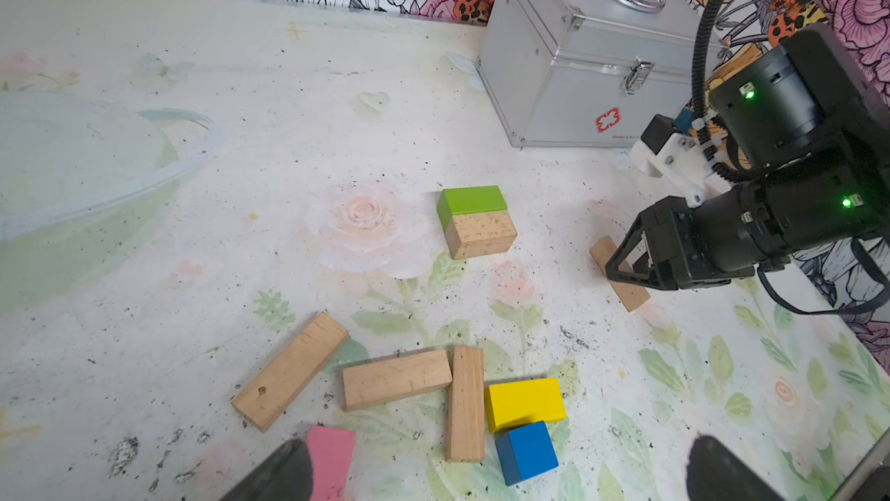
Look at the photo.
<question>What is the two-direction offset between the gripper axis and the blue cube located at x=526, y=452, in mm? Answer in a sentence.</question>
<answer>It's 18 mm right and 158 mm down in the gripper's frame.</answer>
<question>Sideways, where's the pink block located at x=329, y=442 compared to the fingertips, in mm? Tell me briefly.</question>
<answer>From here, 106 mm left.</answer>
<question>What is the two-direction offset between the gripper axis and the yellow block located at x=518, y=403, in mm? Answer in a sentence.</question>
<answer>Shift 15 mm right and 156 mm down.</answer>
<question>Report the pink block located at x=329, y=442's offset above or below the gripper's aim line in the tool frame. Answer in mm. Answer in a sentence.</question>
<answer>Move the gripper 132 mm down.</answer>
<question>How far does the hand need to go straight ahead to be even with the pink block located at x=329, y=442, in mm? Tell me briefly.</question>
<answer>Approximately 108 mm.</answer>
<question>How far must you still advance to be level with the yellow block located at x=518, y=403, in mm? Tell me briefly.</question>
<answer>Roughly 157 mm.</answer>
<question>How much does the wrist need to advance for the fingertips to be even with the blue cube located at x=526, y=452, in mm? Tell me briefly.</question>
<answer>120 mm ahead.</answer>
